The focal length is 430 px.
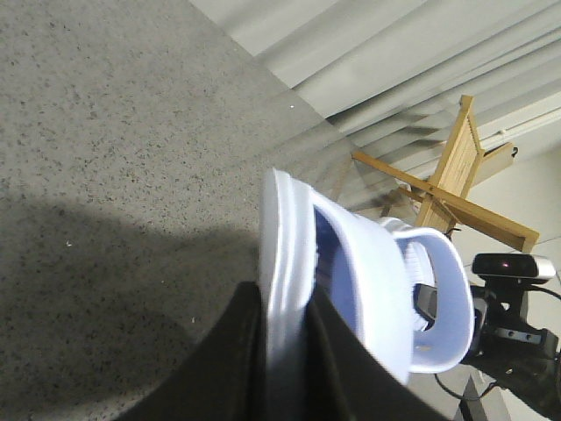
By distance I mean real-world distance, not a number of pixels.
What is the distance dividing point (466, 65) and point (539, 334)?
646 mm

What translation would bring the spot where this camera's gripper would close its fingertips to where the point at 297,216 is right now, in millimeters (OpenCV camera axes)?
(5, -26, 10)

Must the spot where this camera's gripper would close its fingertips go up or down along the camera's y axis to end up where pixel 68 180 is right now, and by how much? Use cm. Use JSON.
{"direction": "up", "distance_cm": 4.1}

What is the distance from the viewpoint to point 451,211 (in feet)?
3.429

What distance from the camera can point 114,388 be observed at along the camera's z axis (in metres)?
0.235

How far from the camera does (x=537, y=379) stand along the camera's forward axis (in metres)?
0.420

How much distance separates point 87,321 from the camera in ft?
0.775

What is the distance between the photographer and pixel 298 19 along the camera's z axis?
602mm

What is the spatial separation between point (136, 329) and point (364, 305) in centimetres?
17.3

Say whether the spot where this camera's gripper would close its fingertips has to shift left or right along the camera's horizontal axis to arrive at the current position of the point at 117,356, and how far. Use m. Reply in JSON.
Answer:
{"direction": "left", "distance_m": 0.091}

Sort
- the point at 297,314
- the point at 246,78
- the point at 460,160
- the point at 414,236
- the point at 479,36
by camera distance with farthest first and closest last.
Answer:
the point at 460,160
the point at 479,36
the point at 246,78
the point at 414,236
the point at 297,314

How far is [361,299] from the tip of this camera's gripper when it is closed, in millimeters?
40

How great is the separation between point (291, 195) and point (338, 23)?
0.564 m

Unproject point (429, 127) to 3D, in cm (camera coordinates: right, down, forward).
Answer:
(38.2, -16.8, 111.3)

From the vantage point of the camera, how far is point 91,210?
0.268 meters

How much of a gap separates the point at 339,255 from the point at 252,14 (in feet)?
1.589

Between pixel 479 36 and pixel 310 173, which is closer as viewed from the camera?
pixel 310 173

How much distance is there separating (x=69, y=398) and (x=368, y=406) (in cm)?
19.8

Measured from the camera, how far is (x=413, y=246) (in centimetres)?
33.8

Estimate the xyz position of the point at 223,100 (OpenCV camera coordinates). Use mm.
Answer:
(-66, -107, 499)

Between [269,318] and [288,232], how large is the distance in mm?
25

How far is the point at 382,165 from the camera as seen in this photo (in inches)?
41.01

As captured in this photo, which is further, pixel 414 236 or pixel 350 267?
pixel 414 236

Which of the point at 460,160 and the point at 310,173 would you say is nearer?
the point at 310,173

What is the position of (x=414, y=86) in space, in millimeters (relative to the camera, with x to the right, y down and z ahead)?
(275, -221, 898)

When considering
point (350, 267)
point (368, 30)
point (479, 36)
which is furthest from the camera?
point (479, 36)

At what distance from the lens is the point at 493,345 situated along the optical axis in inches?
15.19
